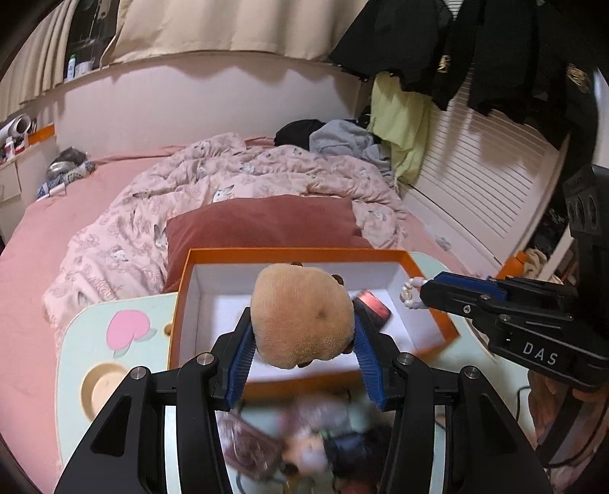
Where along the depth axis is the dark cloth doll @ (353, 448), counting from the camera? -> 11.6 centimetres
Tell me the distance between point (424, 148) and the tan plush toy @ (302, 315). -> 101.2 centimetres
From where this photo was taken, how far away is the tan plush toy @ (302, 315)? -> 9.8 centimetres
